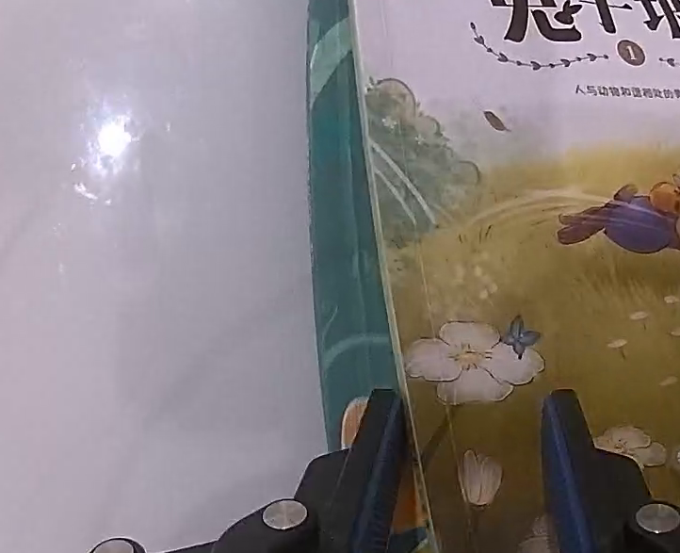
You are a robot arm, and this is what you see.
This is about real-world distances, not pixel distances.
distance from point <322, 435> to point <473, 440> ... 1.4 inches
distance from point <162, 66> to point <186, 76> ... 0.3 inches
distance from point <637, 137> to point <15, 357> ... 6.9 inches
